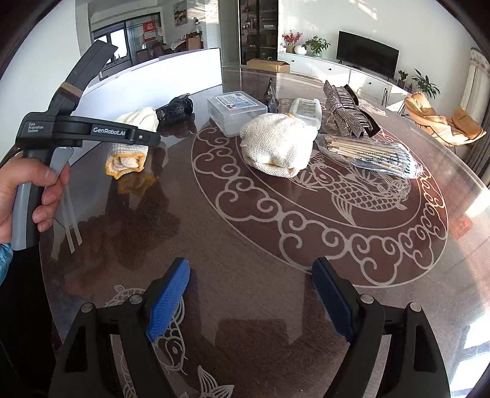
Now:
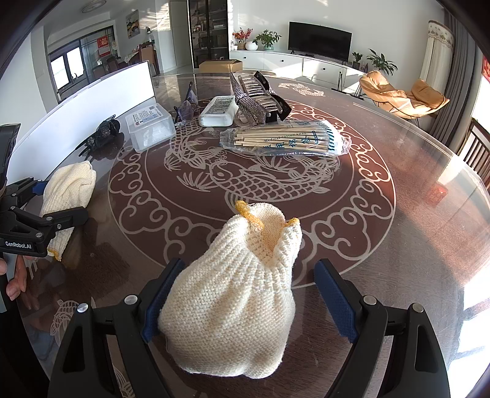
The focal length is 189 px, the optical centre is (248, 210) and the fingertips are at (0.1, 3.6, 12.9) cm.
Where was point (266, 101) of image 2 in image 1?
[359, 116]
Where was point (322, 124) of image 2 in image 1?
[400, 148]
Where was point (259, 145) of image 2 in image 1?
[352, 156]
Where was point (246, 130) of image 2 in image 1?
[338, 139]
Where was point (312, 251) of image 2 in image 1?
[400, 257]
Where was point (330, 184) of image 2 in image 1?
[407, 203]
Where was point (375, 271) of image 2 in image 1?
[435, 280]
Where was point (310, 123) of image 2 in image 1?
[390, 144]
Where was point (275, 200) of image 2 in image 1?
[372, 209]
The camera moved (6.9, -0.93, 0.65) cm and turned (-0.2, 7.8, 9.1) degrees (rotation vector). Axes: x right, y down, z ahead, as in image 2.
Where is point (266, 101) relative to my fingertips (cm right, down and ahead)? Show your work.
Match in image 1: (359, 116)
Lens distortion: too large to triangulate
Depth ≈ 18.6 cm
Right of the camera ≈ 2.1 cm
Down from the camera ≈ -12.3 cm
Offset = (right, down, depth) − fingertips = (2.1, -12.3, 18.6) − (0.1, 3.6, 12.9) = (2.0, -15.9, 5.7) cm
Would closing now pinch that exact spot? no
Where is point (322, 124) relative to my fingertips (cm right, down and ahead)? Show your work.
Match in image 1: (400, 148)
Lens distortion: too large to triangulate
Depth ≈ 18.9 cm
Right of the camera ≈ 8.5 cm
Down from the camera ≈ -9.9 cm
Offset = (right, down, depth) − fingertips = (8.5, -9.9, 18.9) − (0.1, 3.6, 12.9) = (8.4, -13.5, 6.0) cm
Would closing now pinch that exact spot? no
